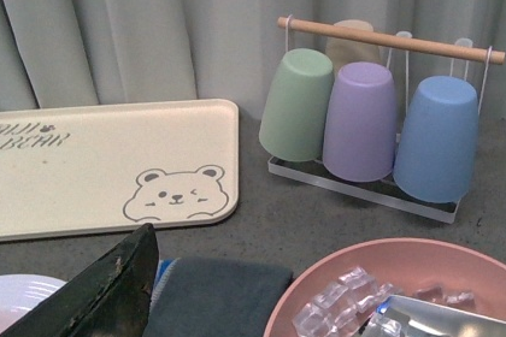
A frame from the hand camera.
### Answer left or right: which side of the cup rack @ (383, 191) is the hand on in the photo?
left

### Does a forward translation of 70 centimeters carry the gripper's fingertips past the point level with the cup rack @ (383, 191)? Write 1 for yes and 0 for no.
1

